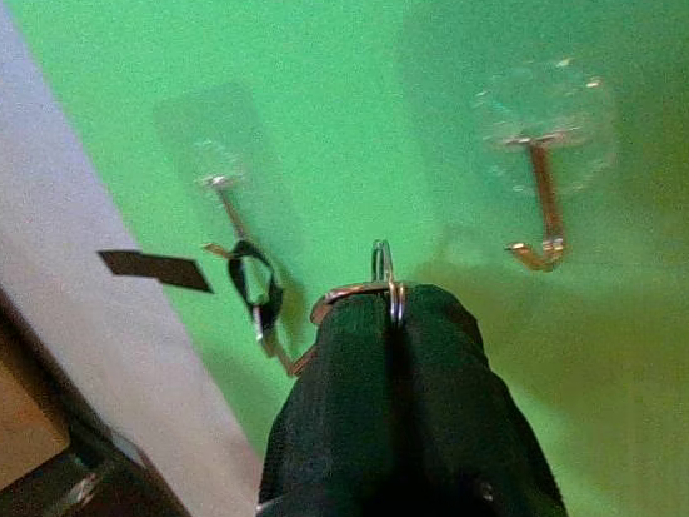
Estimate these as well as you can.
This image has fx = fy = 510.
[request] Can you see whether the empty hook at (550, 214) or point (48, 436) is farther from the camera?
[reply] Point (48, 436)
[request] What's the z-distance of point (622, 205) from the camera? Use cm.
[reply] ~8.9 centimetres
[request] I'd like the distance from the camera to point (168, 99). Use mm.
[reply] ~157 millimetres
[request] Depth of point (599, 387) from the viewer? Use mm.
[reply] ~113 millimetres
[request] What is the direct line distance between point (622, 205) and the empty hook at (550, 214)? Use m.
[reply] ~0.012 metres
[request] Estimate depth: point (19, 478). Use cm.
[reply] ~60.2 centimetres
